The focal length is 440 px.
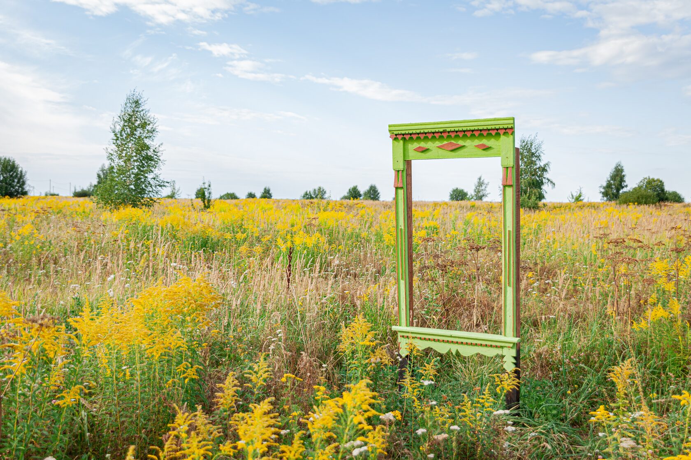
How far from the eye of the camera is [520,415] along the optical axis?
3268 millimetres

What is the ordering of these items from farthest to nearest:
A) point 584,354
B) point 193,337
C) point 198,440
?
point 584,354
point 193,337
point 198,440

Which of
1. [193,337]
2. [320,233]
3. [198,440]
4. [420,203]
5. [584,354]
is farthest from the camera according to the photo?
[420,203]

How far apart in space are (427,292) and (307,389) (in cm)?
229

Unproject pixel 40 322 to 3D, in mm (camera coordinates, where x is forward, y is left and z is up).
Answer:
(2086, 1443, -440)

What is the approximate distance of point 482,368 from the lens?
3699mm

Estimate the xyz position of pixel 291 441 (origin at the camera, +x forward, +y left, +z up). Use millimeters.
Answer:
(2410, 293, -1158)

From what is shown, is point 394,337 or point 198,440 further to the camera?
point 394,337

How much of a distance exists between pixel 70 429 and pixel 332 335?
2173mm

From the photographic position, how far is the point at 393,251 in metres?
7.16

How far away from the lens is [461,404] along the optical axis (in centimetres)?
313

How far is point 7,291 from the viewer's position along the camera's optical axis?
498 cm

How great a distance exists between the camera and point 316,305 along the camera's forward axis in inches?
172

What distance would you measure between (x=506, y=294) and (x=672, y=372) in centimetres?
178

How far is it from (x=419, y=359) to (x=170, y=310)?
7.32ft

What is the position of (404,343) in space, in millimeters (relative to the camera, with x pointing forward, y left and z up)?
(3486, -470, -894)

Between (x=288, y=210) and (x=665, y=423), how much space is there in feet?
30.6

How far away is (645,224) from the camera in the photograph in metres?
10.1

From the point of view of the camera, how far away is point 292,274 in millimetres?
5883

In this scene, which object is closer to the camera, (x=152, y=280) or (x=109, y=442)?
(x=109, y=442)

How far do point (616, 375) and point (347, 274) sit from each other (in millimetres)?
3861

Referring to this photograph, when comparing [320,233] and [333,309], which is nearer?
[333,309]

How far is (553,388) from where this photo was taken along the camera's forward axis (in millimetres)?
3582
